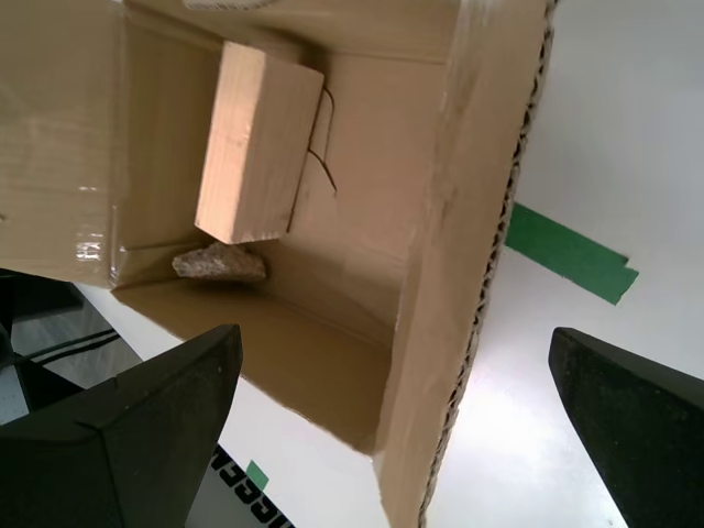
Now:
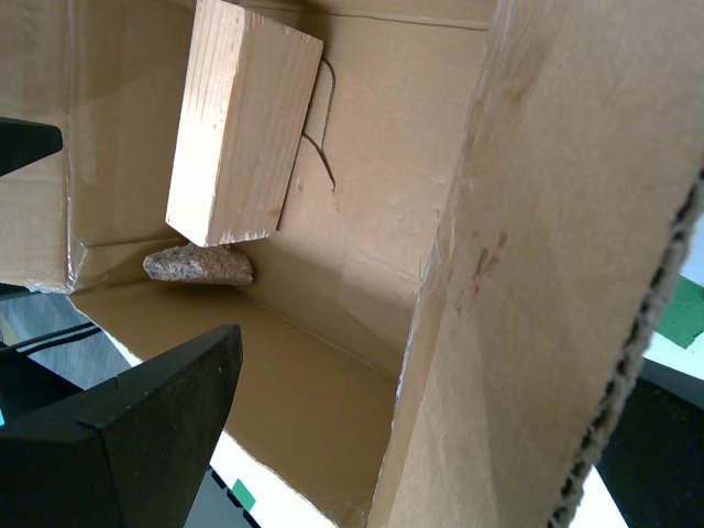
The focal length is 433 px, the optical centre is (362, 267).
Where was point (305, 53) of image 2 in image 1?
[310, 84]
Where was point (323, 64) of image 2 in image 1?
[324, 92]
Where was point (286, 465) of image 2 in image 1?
[308, 407]
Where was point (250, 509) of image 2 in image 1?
[263, 489]
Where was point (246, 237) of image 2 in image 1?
[263, 237]
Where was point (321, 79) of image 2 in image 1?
[323, 105]
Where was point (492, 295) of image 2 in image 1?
[450, 224]
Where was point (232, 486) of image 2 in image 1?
[246, 469]
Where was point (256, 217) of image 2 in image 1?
[271, 220]
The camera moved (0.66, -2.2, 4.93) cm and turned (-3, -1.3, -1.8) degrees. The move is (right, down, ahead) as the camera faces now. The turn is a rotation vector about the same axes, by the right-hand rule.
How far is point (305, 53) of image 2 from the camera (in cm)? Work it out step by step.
Same point in image 1: (310, 84)
Lens distortion: small
Without the rotation = (310, 84) rotated by (3, 1.3, 1.8) degrees = (325, 56)
Disparity in x = 325 - 305 = 20 px
Pixels from centre = 325 - 362 = -37 px
Depth = (focal length * move right - pixels from centre * move ahead) / disparity = (433 * 0.66 - (-37) * 4.93) / 20 = (285.78 - (-182.41)) / 20 = 468.19 / 20 = 23.4 cm
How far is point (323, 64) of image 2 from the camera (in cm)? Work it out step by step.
Same point in image 1: (324, 92)
Lens distortion: small
Without the rotation = (324, 92) rotated by (3, 1.3, 1.8) degrees = (339, 64)
Disparity in x = 339 - 323 = 16 px
Pixels from centre = 339 - 362 = -23 px
Depth = (focal length * move right - pixels from centre * move ahead) / disparity = (433 * 0.66 - (-23) * 4.93) / 16 = (285.78 - (-113.39)) / 16 = 399.17 / 16 = 24.9 cm
